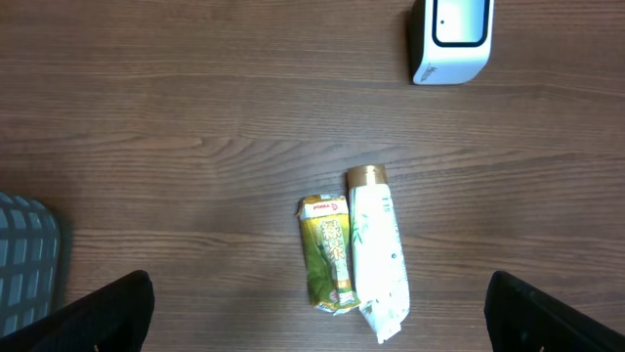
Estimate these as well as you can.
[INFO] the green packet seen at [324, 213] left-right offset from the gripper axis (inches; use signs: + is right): 0.5
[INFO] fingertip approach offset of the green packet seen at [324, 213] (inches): 9.6
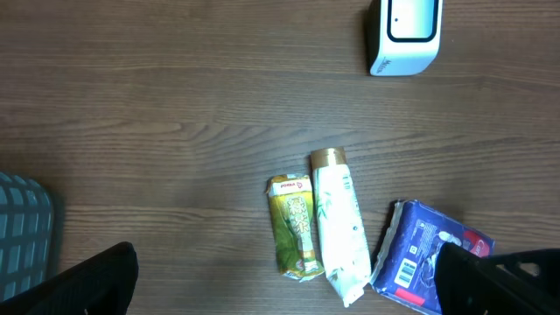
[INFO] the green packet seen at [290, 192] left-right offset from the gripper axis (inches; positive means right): 0.5
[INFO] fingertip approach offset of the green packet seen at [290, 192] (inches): 9.6
